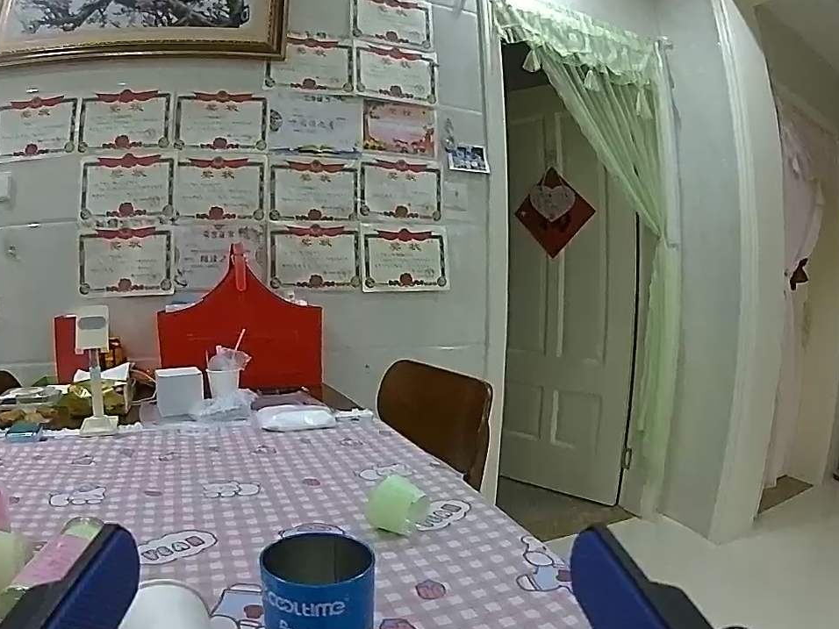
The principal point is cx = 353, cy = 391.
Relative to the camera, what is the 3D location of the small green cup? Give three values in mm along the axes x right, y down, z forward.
[47, 131, 543]
